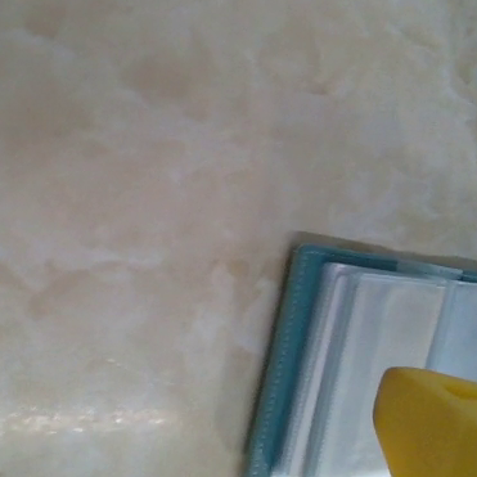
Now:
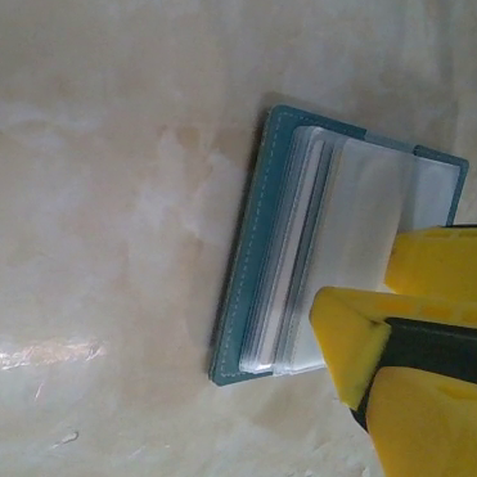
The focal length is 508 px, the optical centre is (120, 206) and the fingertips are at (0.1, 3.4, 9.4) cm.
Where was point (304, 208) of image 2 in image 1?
[328, 334]
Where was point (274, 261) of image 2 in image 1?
[302, 379]
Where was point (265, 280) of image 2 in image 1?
[295, 395]
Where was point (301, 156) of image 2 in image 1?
[324, 289]
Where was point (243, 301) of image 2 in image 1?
[276, 411]
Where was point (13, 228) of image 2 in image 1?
[91, 343]
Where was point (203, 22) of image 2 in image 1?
[251, 175]
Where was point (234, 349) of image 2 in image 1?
[266, 460]
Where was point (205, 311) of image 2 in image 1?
[243, 418]
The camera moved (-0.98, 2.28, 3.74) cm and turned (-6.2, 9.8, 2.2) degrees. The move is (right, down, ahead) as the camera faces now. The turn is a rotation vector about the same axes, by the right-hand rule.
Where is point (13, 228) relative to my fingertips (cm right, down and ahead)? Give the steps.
Same point in image 1: (91, 343)
Lens distortion: small
With the camera's turn undone = (91, 343) rotated by (6.2, -9.8, -2.2) degrees = (8, 291)
Disparity in y = 291 - 228 = 63 px
Pixels from centre = 291 - 206 = 85 px
Depth = (focal length × move down - pixels from centre × move ahead) / disparity = (508 × 2.28 - 85 × 3.74) / 63 = (1158.24 - 317.9) / 63 = 840.34 / 63 = 13.3 cm
Right of the camera = (x - centre x) × depth / focal length = (13 - 120) × 13.3 / 508 = -2.8 cm
Down from the camera = (y - centre y) × depth / focal length = (228 - 206) × 13.3 / 508 = 0.6 cm
From the fingertips = (right, down, depth) - fingertips = (-2.8, 0.6, 13.3) - (0.1, 3.4, 9.4) = (-2.9, -2.8, 3.9) cm
If I closed now, would that point be between the fingertips? no
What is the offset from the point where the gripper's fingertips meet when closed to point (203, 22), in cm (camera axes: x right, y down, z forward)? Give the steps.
Same point in image 1: (251, 175)
Lens distortion: small
With the camera's turn undone = (251, 175) rotated by (6.2, -9.8, -2.2) degrees = (160, 118)
Disparity in y = 118 - 22 = 96 px
Pixels from centre = 118 - 206 = -88 px
Depth = (focal length × move down - pixels from centre × move ahead) / disparity = (508 × 2.28 - (-88) × 3.74) / 96 = (1158.24 - (-329.12)) / 96 = 1487.36 / 96 = 15.5 cm
Right of the camera = (x - centre x) × depth / focal length = (203 - 120) × 15.5 / 508 = 2.5 cm
Down from the camera = (y - centre y) × depth / focal length = (22 - 206) × 15.5 / 508 = -5.6 cm
From the fingertips = (right, down, depth) - fingertips = (2.5, -5.6, 15.5) - (0.1, 3.4, 9.4) = (2.4, -9.0, 6.1) cm
If I closed now, would that point be between the fingertips? no
